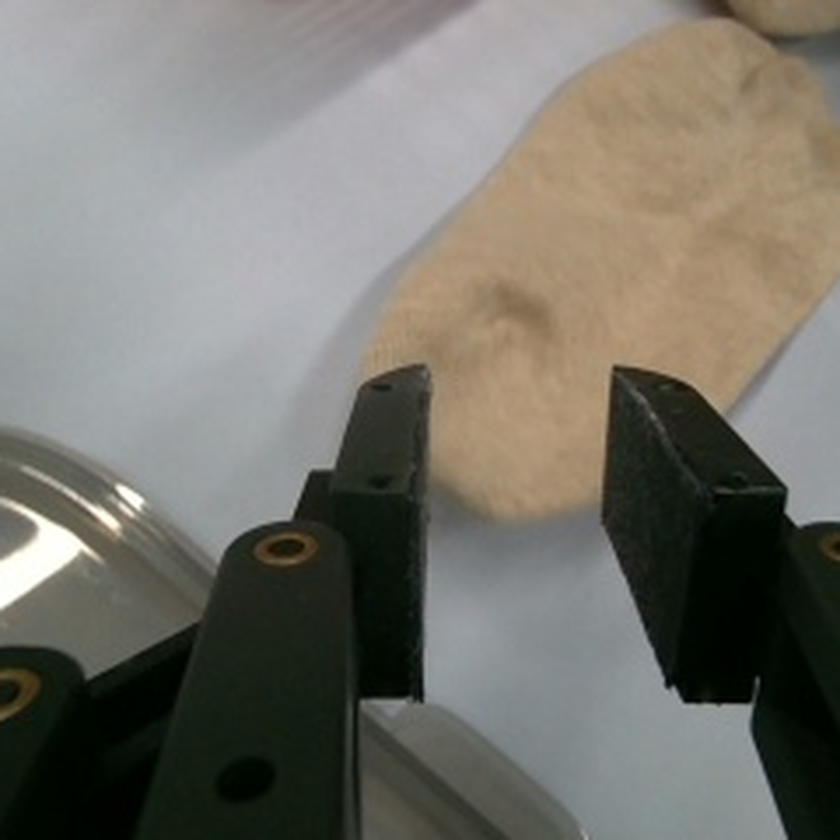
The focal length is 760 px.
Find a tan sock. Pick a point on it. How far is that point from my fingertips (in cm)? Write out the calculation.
Where the fingertips would meet: at (512, 432), depth ≈ 11.2 cm
Tan sock: at (649, 243), depth ≈ 18.3 cm
Ahead = object depth − fingertip depth = 18.3 − 11.2 = 7.1 cm
Right of the fingertips ≈ 3.9 cm
Down from the fingertips ≈ -4.4 cm
Straight-line distance = √(ahead² + right² + down²) = √(7.1² + 3.9² + (-4.4)²) = 9.2 cm
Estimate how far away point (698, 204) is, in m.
0.19
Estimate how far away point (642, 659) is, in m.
0.15
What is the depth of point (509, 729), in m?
0.14
